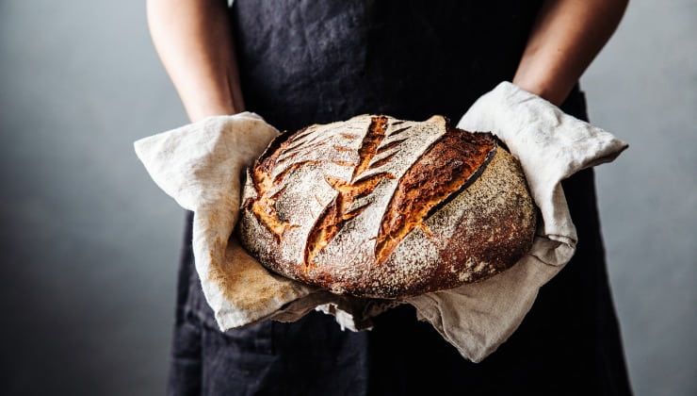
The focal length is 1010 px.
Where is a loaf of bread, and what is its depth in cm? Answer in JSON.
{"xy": [387, 207], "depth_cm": 93.9}
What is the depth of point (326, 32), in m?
1.20
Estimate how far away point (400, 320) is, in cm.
123.3
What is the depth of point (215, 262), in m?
0.95
